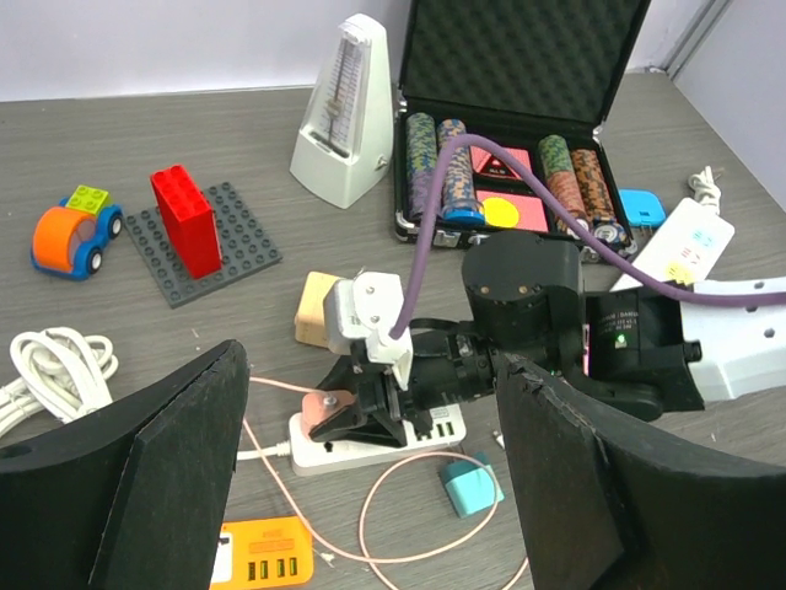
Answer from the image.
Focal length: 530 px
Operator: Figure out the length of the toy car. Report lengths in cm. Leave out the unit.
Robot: 10.2
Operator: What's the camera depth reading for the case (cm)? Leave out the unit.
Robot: 70.6
